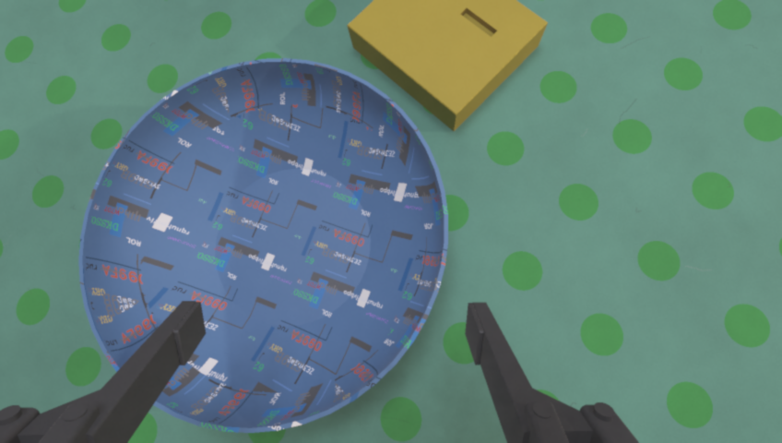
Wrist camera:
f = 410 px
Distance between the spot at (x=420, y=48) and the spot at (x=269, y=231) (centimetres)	14
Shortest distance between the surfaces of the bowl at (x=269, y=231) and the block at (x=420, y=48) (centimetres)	3
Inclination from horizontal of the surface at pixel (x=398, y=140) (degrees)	62
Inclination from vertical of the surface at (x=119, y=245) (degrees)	22
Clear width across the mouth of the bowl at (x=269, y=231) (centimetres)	18
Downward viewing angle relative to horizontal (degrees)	76
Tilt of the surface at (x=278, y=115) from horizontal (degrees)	44
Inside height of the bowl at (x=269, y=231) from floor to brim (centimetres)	5
